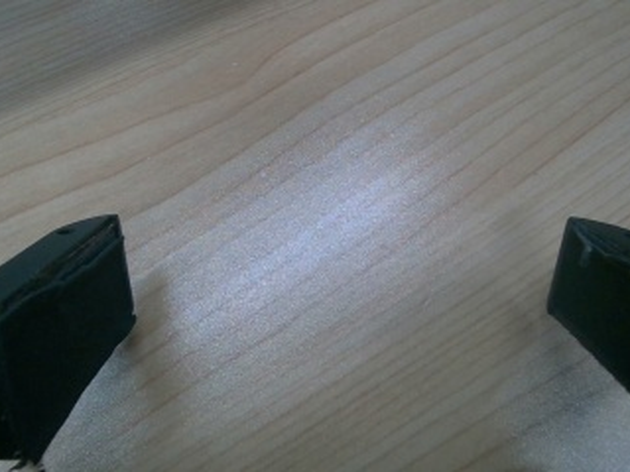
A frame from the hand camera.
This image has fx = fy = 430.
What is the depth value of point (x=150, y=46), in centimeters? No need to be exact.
13
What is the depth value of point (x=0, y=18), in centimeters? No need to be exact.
13
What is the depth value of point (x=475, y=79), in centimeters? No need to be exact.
13
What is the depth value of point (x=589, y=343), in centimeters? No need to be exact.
8
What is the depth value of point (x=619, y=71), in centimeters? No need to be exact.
14
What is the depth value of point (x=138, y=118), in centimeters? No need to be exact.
12
